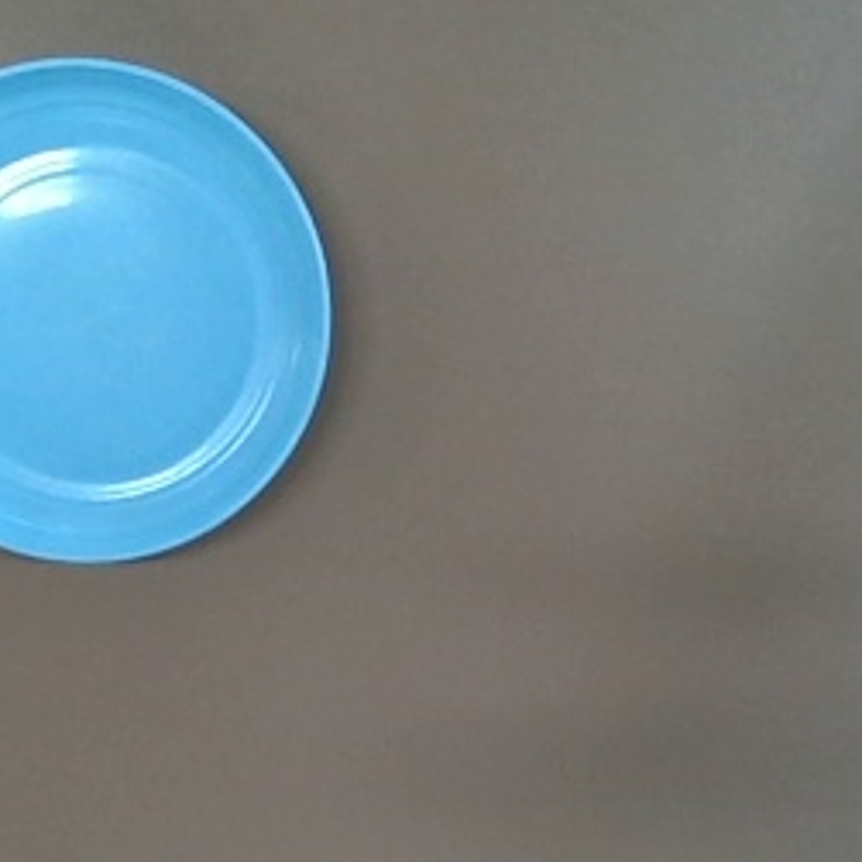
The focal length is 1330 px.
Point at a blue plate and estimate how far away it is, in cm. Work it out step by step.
Position in the image: (84, 300)
Endpoints: (80, 60), (80, 561)
Span in the image = 561 - 60 = 501 px
Actual span: about 20.1 cm
Depth = focal length * actual span / span in the image = 1330 * 20.1 / 501 = 53.4 cm
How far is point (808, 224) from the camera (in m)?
0.545
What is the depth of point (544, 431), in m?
0.562
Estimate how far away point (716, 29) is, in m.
0.529
